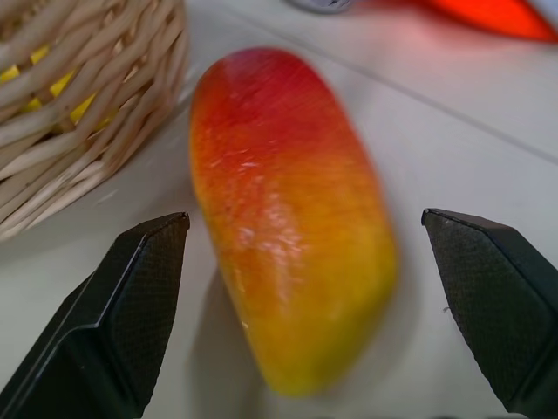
[request] From this vantage point, how far off is the spot at 230,264?
[reply] 8.2 centimetres or so.
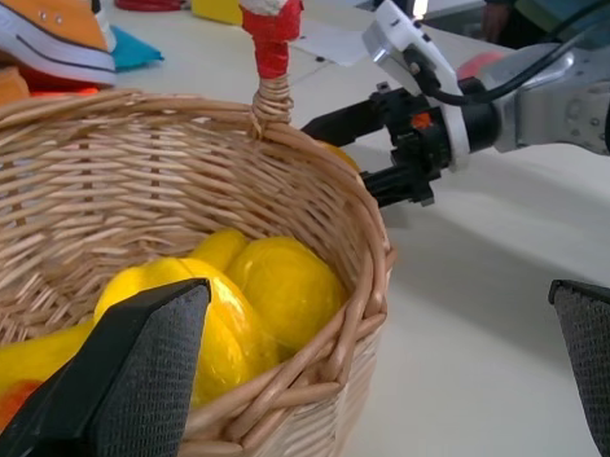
[request] From this vantage point, how far off is the spot at 220,241?
[reply] 26.4 centimetres or so.
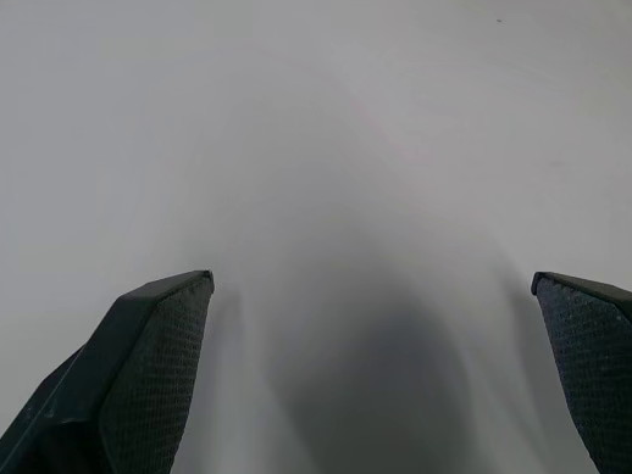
[request] From this vantage point, how far off is the spot at 486,294?
[reply] 11.8 centimetres or so.
